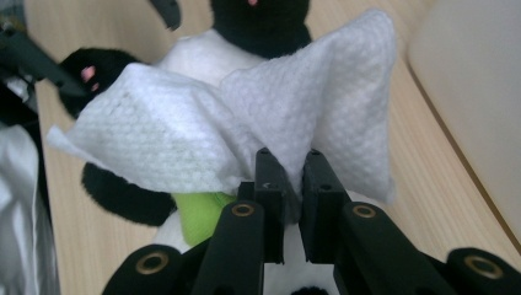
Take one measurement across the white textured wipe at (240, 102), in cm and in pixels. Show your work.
Physical span ≈ 12.5 cm
Opposite edges: (94, 100), (387, 105)
Span in pixels = √((387 - 94)² + (105 - 100)²) = 293 px
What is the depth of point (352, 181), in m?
0.12
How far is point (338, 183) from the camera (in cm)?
7.8
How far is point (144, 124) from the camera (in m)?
0.10
